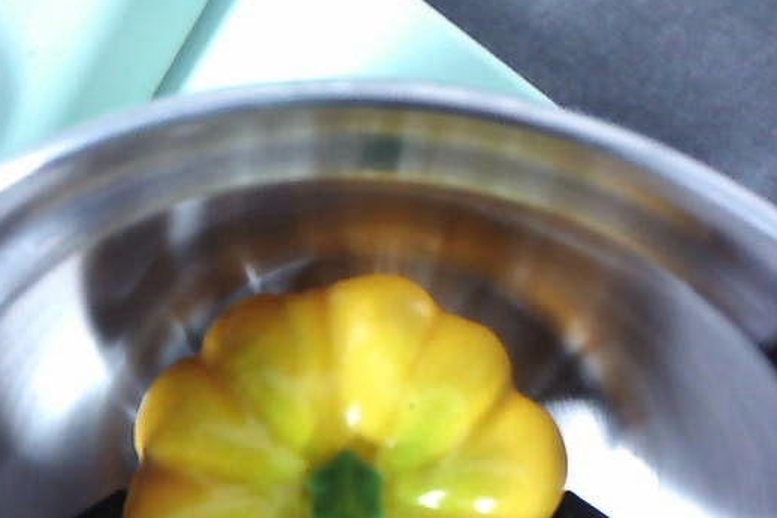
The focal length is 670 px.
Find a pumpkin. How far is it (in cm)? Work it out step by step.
Position in the image: (348, 487)
Edges: (130, 492), (561, 492)
Size in pixels = 561 - 130 = 431 px
Physical size: about 7.0 cm
Depth = focal length * physical size / size in pixels = 670 * 7.0 / 431 = 10.9 cm
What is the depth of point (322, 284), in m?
0.158
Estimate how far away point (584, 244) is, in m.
0.134
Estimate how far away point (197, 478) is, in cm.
10.8
